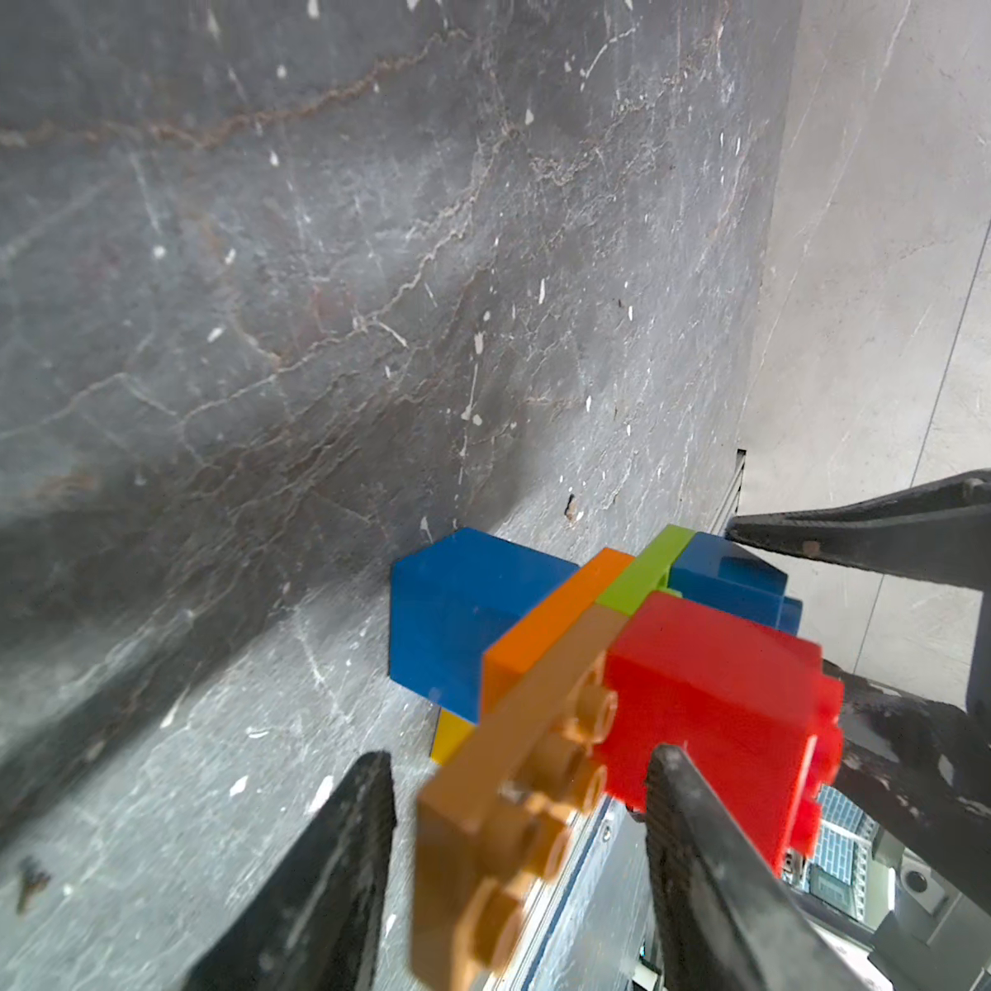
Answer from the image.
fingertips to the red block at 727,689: 1.6 inches
